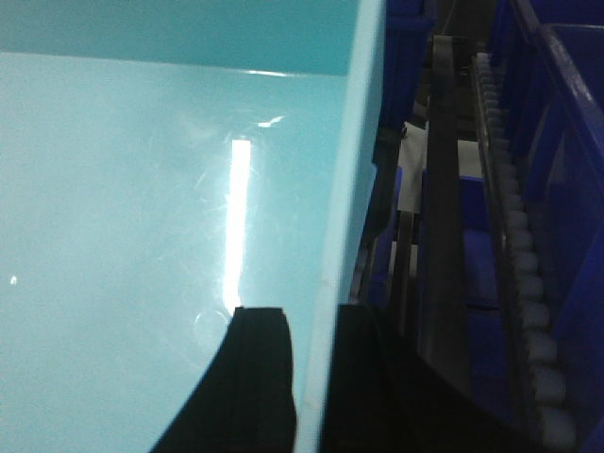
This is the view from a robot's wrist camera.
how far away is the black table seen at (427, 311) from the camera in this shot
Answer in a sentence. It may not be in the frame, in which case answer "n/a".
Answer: n/a
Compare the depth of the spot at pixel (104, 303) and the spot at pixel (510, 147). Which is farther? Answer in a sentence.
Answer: In this photo, of the spot at pixel (104, 303) and the spot at pixel (510, 147), the more distant one is the spot at pixel (510, 147).
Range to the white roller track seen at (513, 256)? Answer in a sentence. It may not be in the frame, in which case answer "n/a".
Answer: Judging by eye, the white roller track seen at (513, 256) is 0.497 meters from the camera.
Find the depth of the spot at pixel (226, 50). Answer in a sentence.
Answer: The camera is separated from the spot at pixel (226, 50) by 0.213 meters.
